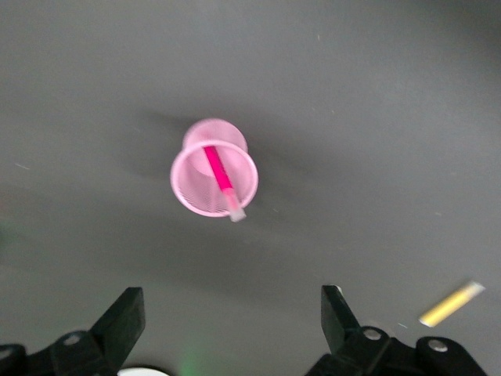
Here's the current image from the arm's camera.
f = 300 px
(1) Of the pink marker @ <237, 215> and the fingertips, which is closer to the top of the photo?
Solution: the pink marker @ <237, 215>
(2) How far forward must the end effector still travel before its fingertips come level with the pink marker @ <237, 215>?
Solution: about 17.3 centimetres
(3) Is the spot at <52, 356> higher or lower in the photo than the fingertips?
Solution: lower
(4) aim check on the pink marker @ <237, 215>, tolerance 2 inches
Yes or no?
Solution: yes
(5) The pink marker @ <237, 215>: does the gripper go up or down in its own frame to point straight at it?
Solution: up
